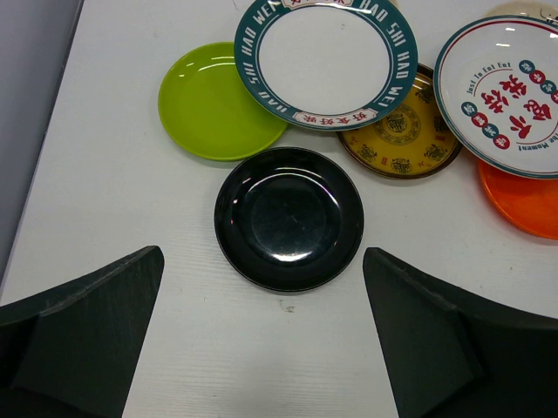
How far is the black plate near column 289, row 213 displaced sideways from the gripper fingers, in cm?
right by 1.9 centimetres
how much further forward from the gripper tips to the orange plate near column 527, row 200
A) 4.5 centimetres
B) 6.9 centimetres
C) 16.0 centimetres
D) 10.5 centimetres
C) 16.0 centimetres
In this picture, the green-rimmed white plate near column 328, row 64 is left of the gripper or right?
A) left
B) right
B) right
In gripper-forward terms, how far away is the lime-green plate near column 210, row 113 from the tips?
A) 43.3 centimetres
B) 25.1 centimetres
B) 25.1 centimetres
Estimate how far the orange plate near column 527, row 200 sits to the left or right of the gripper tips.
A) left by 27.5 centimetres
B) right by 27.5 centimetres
B) right by 27.5 centimetres
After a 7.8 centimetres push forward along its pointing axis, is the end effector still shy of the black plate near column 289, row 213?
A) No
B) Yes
B) Yes
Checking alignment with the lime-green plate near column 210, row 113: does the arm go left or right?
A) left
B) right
A) left
